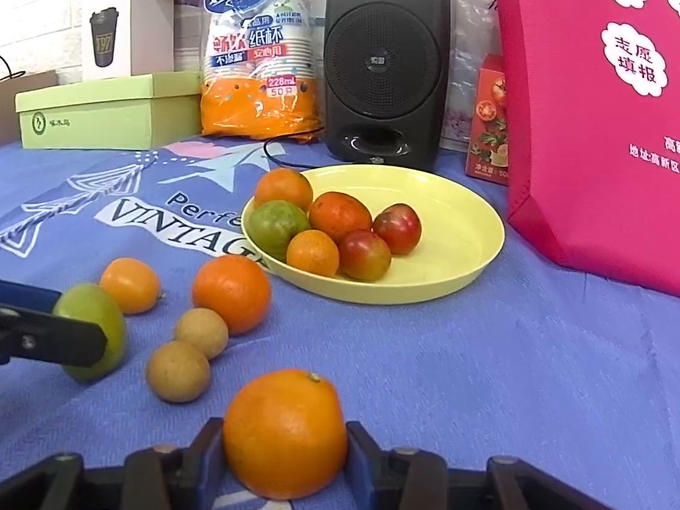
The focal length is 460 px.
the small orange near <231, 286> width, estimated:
0.039 meters.
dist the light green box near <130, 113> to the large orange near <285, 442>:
0.488 meters.
